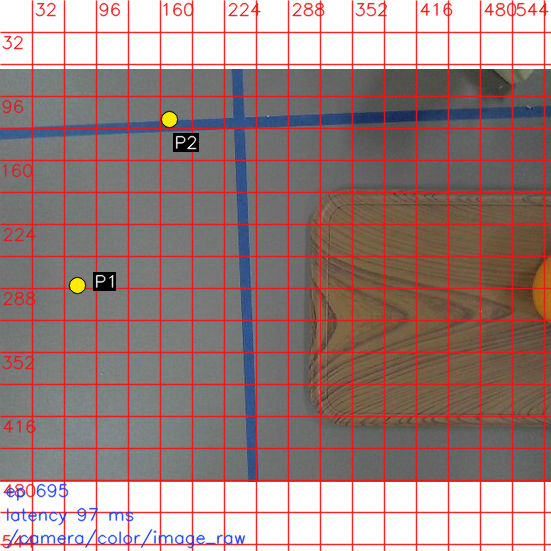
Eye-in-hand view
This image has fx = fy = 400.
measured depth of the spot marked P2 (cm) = 36.9
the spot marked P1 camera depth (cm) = 38.3
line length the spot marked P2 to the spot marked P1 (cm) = 18.0
